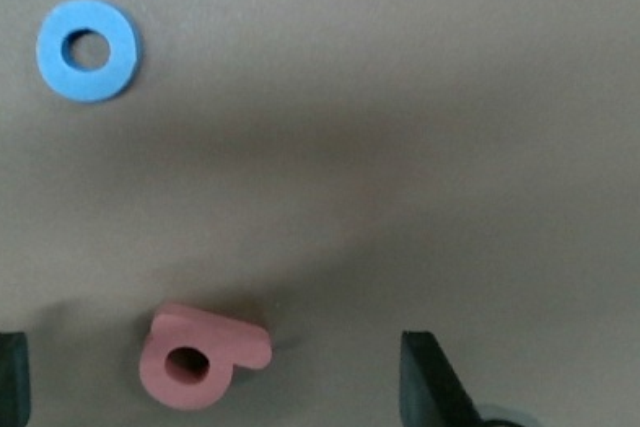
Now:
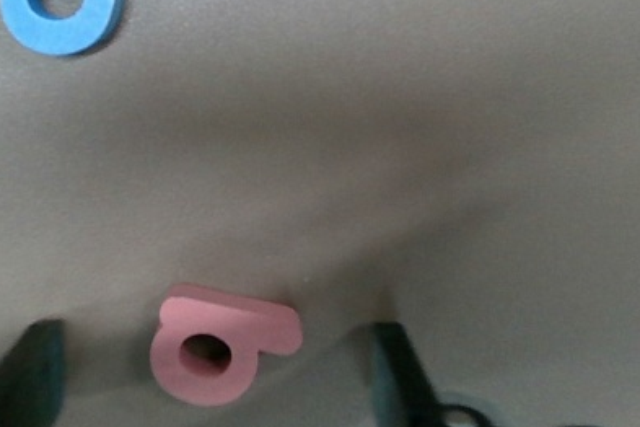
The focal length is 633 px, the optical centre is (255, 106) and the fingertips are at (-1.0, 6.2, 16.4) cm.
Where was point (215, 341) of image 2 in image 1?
[196, 354]
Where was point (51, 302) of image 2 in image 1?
[54, 311]
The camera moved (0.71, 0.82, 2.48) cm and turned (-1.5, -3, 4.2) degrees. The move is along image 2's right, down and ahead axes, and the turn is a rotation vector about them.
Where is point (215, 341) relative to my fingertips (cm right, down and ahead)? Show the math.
Same point in image 1: (196, 354)
Lens distortion: small
Corrected for the turn = (196, 354) rotated by (1.5, 3, -4.2) degrees = (247, 337)
Parallax in x = 247 - 215 = 32 px
Pixels from centre = 247 - 255 = -8 px
Depth = (focal length * move right - pixels from centre * move ahead) / parallax = (633 * 0.71 - (-8) * 2.48) / 32 = (449.43 - (-19.84)) / 32 = 469.27 / 32 = 14.7 cm
Right of the camera = (x - centre x) * depth / focal length = (215 - 255) * 14.7 / 633 = -0.9 cm
Down from the camera = (y - centre y) * depth / focal length = (341 - 106) * 14.7 / 633 = 5.5 cm
From the fingertips = (right, down, depth) - fingertips = (-0.9, 5.5, 14.7) - (-1.0, 6.2, 16.4) = (0.1, -0.7, -1.7) cm
Between the fingers? yes
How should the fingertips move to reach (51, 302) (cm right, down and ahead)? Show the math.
Same point in image 1: (54, 311)
Lens distortion: small
Corrected for the turn = (54, 311) rotated by (1.5, 3, -4.2) degrees = (106, 303)
Parallax in x = 106 - 51 = 55 px
Pixels from centre = 106 - 255 = -149 px
Depth = (focal length * move right - pixels from centre * move ahead) / parallax = (633 * 0.71 - (-149) * 2.48) / 55 = (449.43 - (-369.52)) / 55 = 818.95 / 55 = 14.9 cm
Right of the camera = (x - centre x) * depth / focal length = (51 - 255) * 14.9 / 633 = -4.8 cm
Down from the camera = (y - centre y) * depth / focal length = (302 - 106) * 14.9 / 633 = 4.6 cm
From the fingertips = (right, down, depth) - fingertips = (-4.8, 4.6, 14.9) - (-1.0, 6.2, 16.4) = (-3.8, -1.6, -1.5) cm
Between the fingers? maybe
